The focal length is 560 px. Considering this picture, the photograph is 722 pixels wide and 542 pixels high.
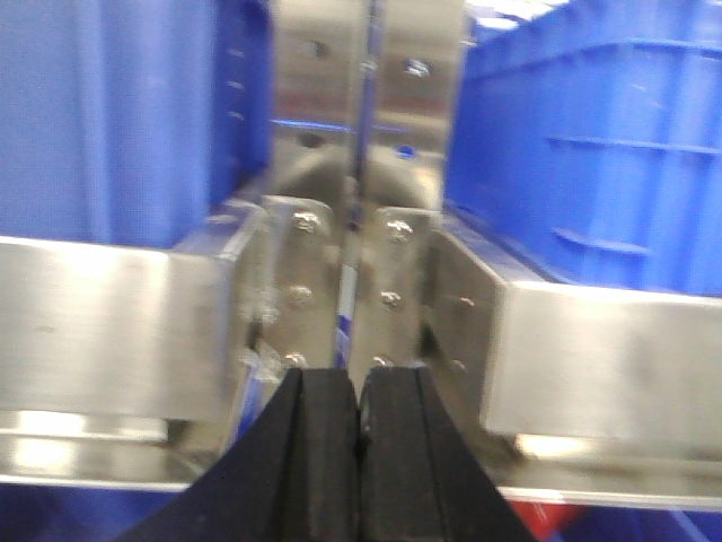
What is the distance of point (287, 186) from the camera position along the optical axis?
0.334 m

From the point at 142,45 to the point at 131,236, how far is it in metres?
0.080

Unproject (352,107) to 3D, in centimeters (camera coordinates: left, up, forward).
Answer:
(-0.3, 7.9, 31.8)

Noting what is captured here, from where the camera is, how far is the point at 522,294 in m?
0.246

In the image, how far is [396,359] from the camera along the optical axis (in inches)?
14.43

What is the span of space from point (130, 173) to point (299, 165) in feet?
0.362

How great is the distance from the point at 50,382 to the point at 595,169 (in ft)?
0.908

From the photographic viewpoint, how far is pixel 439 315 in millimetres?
348

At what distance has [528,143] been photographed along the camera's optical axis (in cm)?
39.4

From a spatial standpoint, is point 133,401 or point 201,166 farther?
point 201,166

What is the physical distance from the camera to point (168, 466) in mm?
263

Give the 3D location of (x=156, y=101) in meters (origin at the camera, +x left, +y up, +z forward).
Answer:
(0.083, 0.063, 0.244)

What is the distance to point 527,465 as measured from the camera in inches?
11.14

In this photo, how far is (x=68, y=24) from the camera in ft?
0.724

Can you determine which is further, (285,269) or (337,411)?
(285,269)

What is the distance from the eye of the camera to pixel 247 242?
0.271 meters

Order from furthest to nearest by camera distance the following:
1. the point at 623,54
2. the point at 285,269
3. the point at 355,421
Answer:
the point at 285,269 → the point at 623,54 → the point at 355,421

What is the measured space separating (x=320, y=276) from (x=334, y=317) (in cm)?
2.9

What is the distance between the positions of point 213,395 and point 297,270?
0.395 ft

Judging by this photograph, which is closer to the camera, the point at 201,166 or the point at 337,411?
the point at 337,411

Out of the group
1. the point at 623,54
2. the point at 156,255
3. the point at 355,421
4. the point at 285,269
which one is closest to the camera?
the point at 355,421

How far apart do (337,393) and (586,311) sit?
18.1 cm

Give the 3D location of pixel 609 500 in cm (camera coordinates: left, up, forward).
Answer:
(-12.6, -12.2, 27.2)
